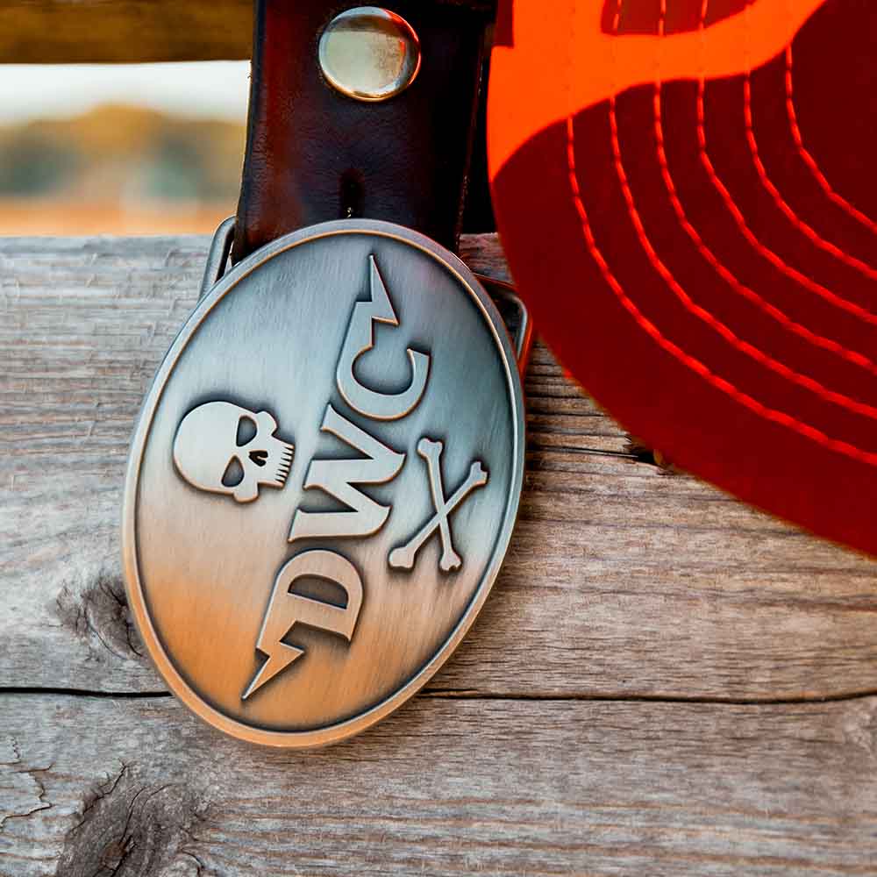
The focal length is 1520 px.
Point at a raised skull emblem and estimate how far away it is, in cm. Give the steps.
Pixel: (231, 451)
Endpoints: (176, 435), (288, 467)
Apparent size = √((288 - 176)² + (467 - 435)²) = 116 px
Actual size ≈ 2.0 cm
Distance = focal length · actual size / apparent size = 1520 · 2.0 / 116 = 26.2 cm
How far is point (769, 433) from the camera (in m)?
0.223
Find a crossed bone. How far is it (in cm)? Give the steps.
Pixel: (440, 509)
Endpoints: (410, 567), (444, 446)
Apparent size = √((444 - 410)² + (567 - 446)²) = 126 px
Actual size ≈ 2.2 cm
Distance = focal length · actual size / apparent size = 1520 · 2.2 / 126 = 26.5 cm
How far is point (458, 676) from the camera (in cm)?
26.9
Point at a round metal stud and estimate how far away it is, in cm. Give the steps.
Pixel: (369, 53)
Endpoints: (320, 44), (419, 63)
Apparent size = √((419 - 320)² + (63 - 44)²) = 101 px
Actual size ≈ 1.8 cm
Distance = focal length · actual size / apparent size = 1520 · 1.8 / 101 = 27.1 cm
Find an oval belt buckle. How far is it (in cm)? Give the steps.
Pixel: (324, 482)
Endpoints: (254, 741), (390, 224)
Apparent size = √((390 - 254)² + (741 - 224)²) = 535 px
Actual size ≈ 9.2 cm
Distance = focal length · actual size / apparent size = 1520 · 9.2 / 535 = 26.1 cm
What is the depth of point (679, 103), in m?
0.231
